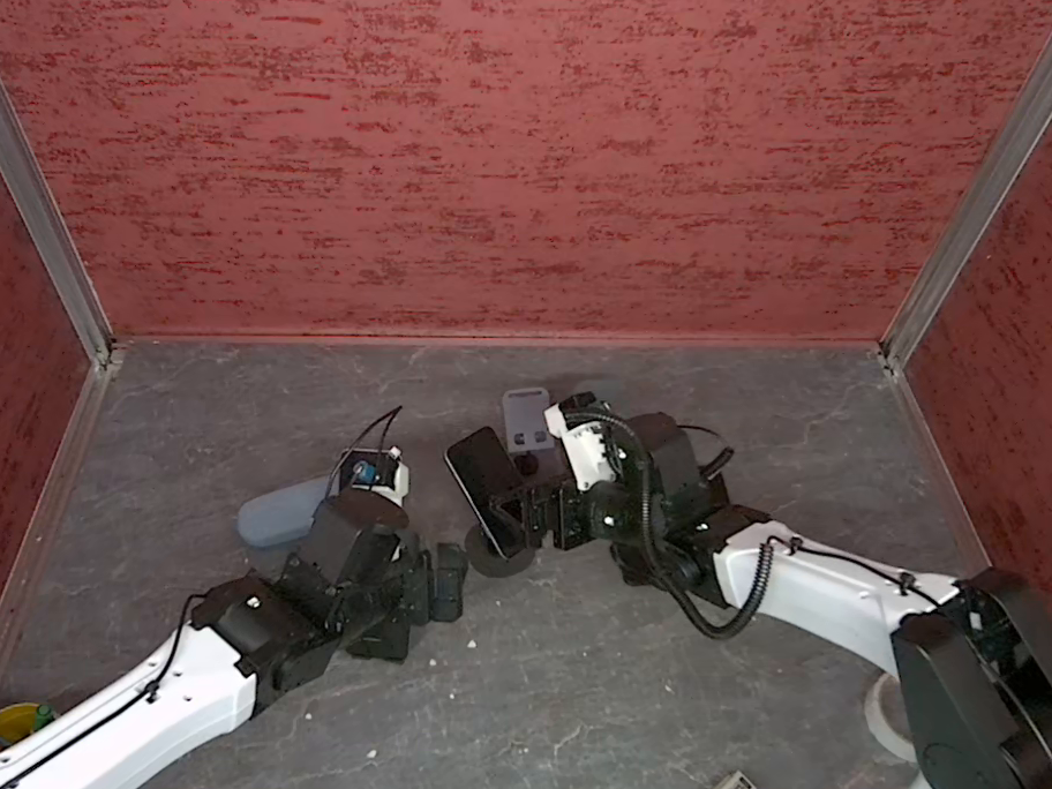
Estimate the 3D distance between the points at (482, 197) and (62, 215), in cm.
55.4
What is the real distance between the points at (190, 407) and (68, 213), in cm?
29.7
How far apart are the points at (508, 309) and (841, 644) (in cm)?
74.9
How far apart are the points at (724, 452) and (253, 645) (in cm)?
43.9
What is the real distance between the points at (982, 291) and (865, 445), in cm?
24.6
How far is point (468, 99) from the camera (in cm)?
95.7
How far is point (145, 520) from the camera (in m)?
1.04
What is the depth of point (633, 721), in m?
0.89
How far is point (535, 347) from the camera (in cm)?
123.6
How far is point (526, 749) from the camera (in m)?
0.87
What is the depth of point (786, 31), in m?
0.90
